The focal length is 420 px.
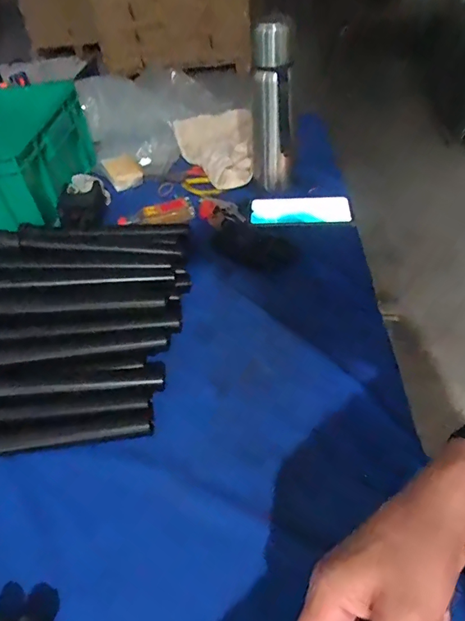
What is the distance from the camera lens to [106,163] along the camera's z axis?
773mm

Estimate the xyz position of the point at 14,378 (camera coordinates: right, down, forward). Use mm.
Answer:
(-231, 72, 449)

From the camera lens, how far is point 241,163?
761 millimetres

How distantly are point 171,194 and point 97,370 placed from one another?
0.41 metres

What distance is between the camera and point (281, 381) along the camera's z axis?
453mm

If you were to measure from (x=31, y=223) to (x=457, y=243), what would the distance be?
146.3 centimetres

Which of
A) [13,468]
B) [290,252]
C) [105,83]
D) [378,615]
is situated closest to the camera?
[378,615]

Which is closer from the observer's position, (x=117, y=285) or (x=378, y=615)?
(x=378, y=615)

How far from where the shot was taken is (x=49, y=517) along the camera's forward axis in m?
0.38

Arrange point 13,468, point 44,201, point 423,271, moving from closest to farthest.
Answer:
point 13,468 < point 44,201 < point 423,271

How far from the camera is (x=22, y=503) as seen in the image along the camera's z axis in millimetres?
389

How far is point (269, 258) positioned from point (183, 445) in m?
0.29

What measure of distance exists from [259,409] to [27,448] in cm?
23.5

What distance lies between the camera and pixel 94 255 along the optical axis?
1.886ft

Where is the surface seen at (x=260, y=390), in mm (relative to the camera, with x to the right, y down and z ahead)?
(29, 84, 447)

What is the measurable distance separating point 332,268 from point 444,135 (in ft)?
7.16

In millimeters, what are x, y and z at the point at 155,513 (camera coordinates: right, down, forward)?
(-68, 180, 375)

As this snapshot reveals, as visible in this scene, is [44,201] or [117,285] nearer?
[117,285]

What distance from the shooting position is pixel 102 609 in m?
0.33

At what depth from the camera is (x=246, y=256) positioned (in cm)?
59.9

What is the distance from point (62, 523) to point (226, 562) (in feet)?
0.49

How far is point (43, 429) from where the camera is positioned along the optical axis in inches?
17.09

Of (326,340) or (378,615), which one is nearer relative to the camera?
(378,615)
